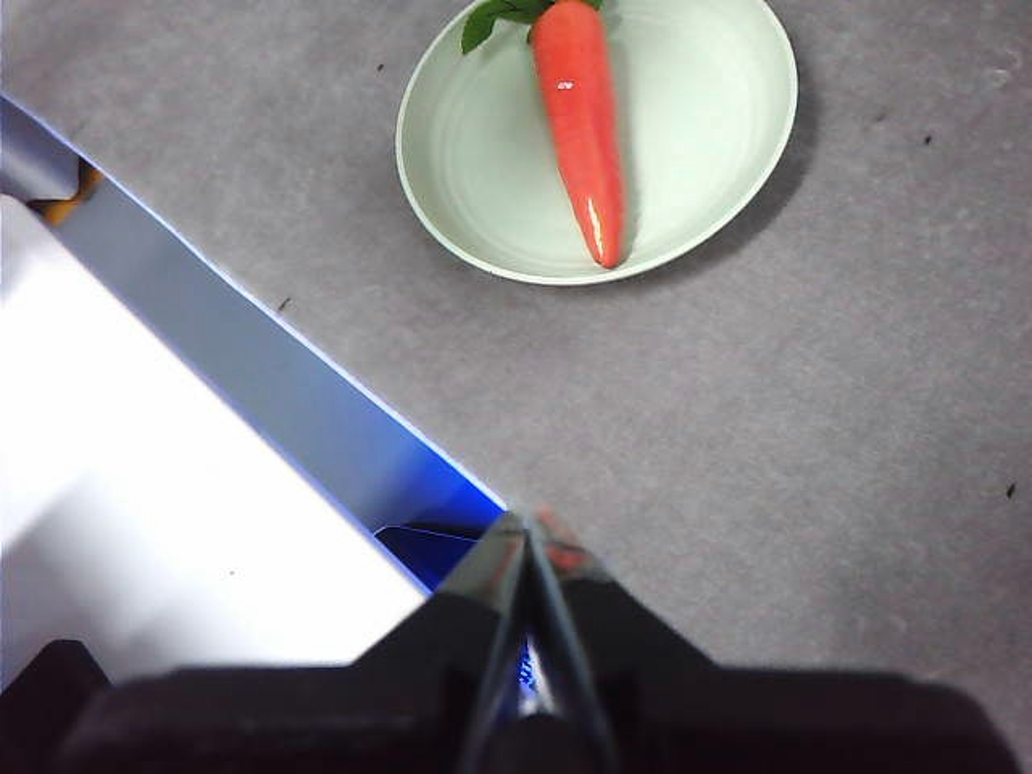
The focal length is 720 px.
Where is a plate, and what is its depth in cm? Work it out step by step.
Location: (703, 68)
Edges: (395, 142), (786, 142)
Span in pixels = 786 − 395 = 391 px
Physical span ≈ 19.4 cm
Distance from the camera = focal length × physical span / span in pixels = 720 × 19.4 / 391 = 35.7 cm
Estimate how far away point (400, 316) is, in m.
0.374
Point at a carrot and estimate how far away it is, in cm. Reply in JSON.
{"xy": [568, 33], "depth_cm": 35.8}
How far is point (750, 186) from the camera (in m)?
0.326
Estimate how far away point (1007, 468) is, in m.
0.285
